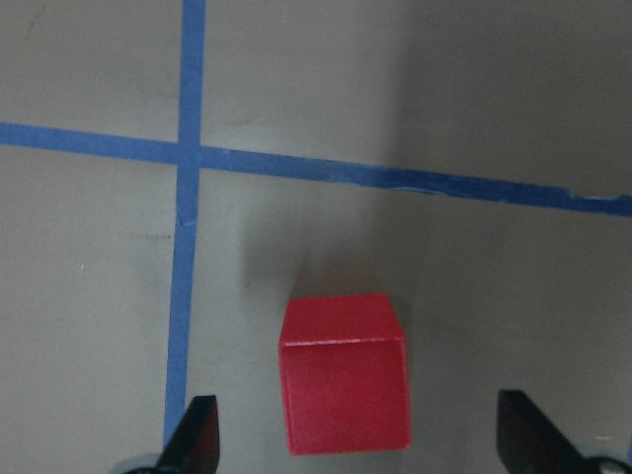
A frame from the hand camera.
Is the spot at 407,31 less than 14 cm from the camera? No
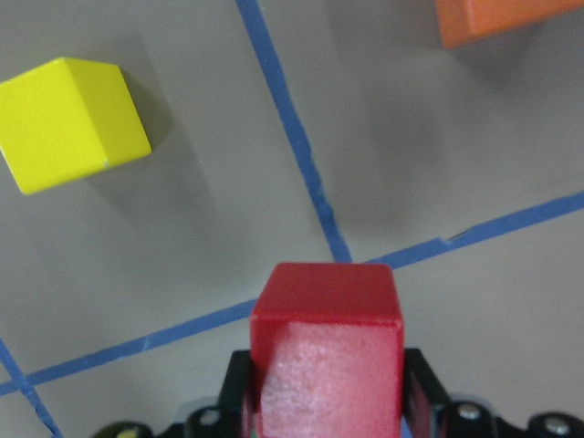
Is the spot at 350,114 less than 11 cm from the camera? No
